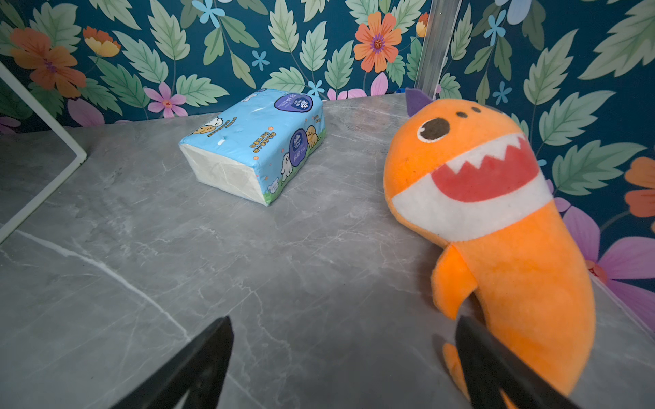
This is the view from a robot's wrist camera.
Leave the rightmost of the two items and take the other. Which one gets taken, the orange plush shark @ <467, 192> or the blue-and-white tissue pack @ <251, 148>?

the blue-and-white tissue pack

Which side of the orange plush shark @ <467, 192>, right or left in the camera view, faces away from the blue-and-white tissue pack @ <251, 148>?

right

